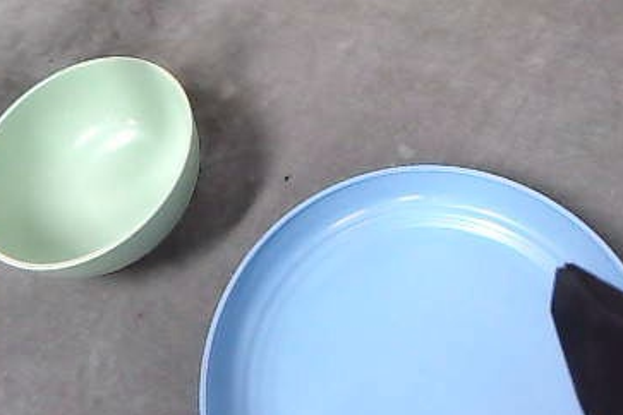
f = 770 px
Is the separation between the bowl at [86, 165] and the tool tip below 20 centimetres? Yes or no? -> No
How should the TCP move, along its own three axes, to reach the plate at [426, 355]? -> Right 7.3 centimetres, down 16.6 centimetres, forward 18.9 centimetres
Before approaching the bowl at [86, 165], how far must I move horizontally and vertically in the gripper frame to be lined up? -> Left 11.3 centimetres, down 13.8 centimetres
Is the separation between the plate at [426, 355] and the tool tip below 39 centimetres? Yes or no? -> Yes
